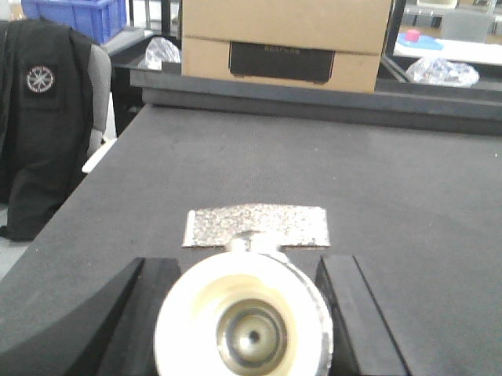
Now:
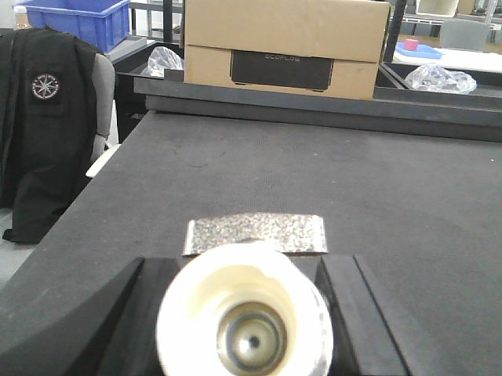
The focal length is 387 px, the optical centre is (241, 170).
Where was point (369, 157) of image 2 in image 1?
[371, 152]
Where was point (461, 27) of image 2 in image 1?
[462, 19]
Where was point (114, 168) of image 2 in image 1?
[110, 163]
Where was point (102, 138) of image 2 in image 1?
[98, 132]
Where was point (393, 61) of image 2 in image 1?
[394, 53]
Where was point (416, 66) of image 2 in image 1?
[418, 58]
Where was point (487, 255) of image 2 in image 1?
[492, 254]
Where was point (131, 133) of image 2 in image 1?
[127, 127]
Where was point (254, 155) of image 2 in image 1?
[253, 150]
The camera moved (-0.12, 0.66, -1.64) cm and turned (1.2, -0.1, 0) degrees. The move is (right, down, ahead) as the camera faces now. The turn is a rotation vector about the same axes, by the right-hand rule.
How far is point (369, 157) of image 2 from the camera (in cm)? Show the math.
In image 1: (371, 152)
Lens distortion: small
Without the rotation = (371, 152) rotated by (-1.2, 0.1, 0) degrees = (372, 160)
Disparity in x = 372 − 369 = 3 px, too small to triangulate
Estimated depth ≈ 81.3 cm
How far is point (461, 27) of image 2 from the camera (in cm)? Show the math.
In image 1: (462, 19)
Lens distortion: small
Without the rotation = (462, 19) rotated by (-1.2, 0.1, 0) degrees = (461, 28)
Disparity in y = 28 − 27 = 1 px, too small to triangulate
Estimated depth ≈ 271.1 cm
